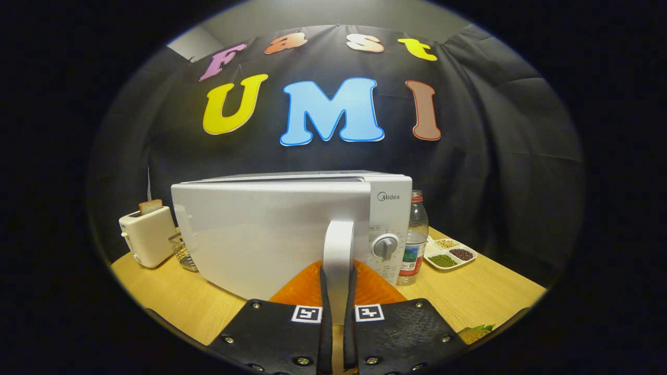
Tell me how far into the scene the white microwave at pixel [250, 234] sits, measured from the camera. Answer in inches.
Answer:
6.2 in.
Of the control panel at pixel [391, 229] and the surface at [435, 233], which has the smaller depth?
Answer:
The control panel at pixel [391, 229].
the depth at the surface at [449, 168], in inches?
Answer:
22.1 in.
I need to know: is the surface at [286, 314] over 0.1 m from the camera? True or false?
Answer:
False.
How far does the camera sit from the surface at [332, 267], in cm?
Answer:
11.7 cm.
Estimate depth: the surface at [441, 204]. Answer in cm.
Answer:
59.1 cm.
